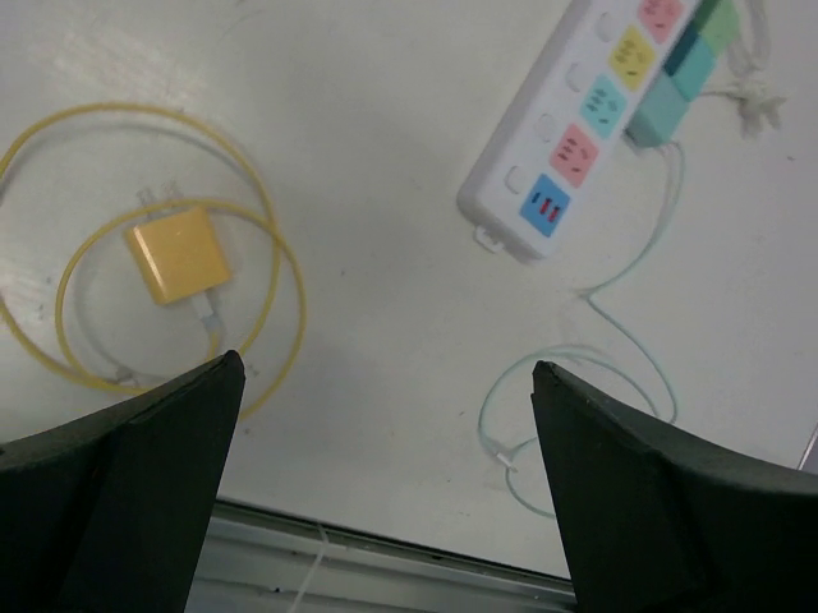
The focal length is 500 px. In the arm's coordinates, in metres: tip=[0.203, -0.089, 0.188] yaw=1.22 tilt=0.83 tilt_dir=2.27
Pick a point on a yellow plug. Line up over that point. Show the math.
Yellow plug: pixel (174, 248)
Spot straight below the gripper: (260, 288)
Error right in the picture: about -0.048 m
Error up in the picture: about 0.027 m
Picture right, in the arm's axes = (cos(yaw), sin(yaw)) = (cos(1.22), sin(1.22)) = (0.344, 0.939)
Picture up, in the arm's axes = (-sin(yaw), cos(yaw)) = (-0.939, 0.344)
Move = error right * picture right + error up * picture up = -0.048 * (0.344, 0.939) + 0.027 * (-0.939, 0.344) = (-0.042, -0.036) m
Target = tip + move = (0.203, -0.089) + (-0.042, -0.036) = (0.161, -0.125) m
Length of the move = sqrt((-0.042)^2 + (-0.036)^2) = 0.055 m
Lined up to begin with (within 0.02 m)? 0.055 >= 0.02, so no
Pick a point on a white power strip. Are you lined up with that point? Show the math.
White power strip: pixel (557, 133)
Spot straight below the gripper: (260, 288)
Error right in the picture: about 0.197 m
Error up in the picture: about 0.102 m
Picture right, in the arm's axes = (cos(yaw), sin(yaw)) = (cos(1.22), sin(1.22)) = (0.344, 0.939)
Picture up, in the arm's axes = (-sin(yaw), cos(yaw)) = (-0.939, 0.344)
Move = error right * picture right + error up * picture up = 0.197 * (0.344, 0.939) + 0.102 * (-0.939, 0.344) = (-0.028, 0.220) m
Target = tip + move = (0.203, -0.089) + (-0.028, 0.220) = (0.175, 0.131) m
Length of the move = sqrt((-0.028)^2 + 0.220^2) = 0.222 m
Lined up (within 0.02 m)? 0.222 >= 0.02, so no
